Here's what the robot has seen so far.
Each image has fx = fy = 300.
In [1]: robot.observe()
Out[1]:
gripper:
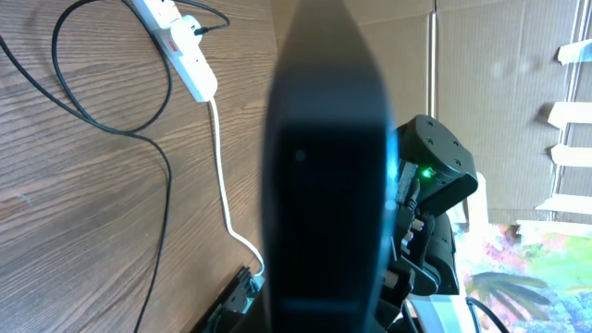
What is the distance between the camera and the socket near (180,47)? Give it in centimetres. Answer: Looks like 47.9 centimetres.
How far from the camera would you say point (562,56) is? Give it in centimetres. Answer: Depth: 71.5 centimetres.
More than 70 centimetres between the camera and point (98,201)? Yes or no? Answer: no
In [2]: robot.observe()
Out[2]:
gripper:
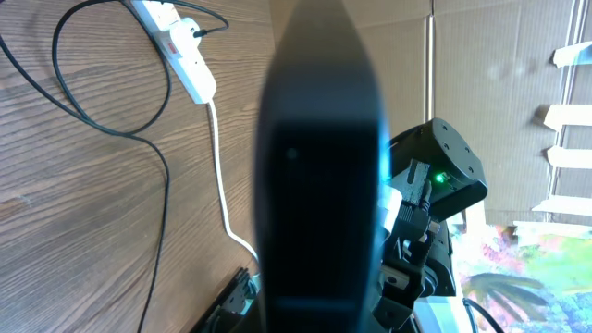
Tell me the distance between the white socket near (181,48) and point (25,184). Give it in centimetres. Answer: I get 28.6 centimetres.
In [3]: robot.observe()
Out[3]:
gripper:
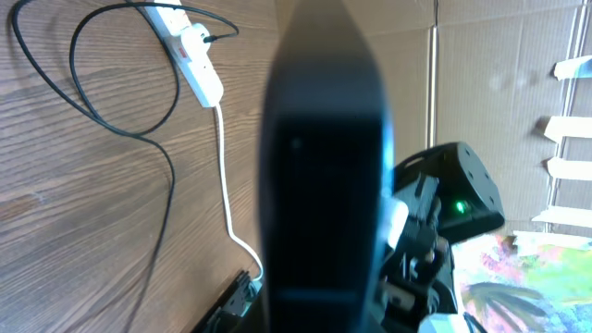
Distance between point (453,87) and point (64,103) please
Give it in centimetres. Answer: Close to 86.1 centimetres.
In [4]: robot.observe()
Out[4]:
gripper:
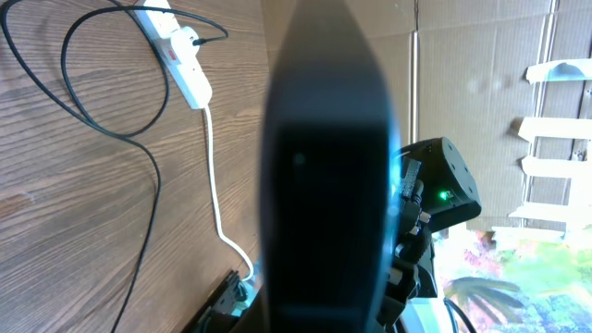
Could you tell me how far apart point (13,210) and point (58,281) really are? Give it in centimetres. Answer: Around 10.6 centimetres.
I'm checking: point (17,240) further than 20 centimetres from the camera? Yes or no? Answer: yes
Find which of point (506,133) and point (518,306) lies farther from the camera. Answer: It would be point (518,306).
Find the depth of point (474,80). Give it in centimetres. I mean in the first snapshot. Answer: 79.1 centimetres or so.
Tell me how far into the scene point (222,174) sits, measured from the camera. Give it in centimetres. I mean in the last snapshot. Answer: Roughly 71.4 centimetres.
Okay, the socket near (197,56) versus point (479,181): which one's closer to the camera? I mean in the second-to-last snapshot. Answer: Point (479,181) is nearer the lens.
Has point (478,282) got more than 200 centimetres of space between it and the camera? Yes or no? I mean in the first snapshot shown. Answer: no
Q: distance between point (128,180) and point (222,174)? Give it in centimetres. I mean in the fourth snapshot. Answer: The distance is about 26.1 centimetres.
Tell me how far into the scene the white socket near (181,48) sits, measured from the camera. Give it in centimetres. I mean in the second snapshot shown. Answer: Looks like 48.6 centimetres.
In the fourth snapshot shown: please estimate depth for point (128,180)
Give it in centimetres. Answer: Its depth is about 46.8 centimetres.
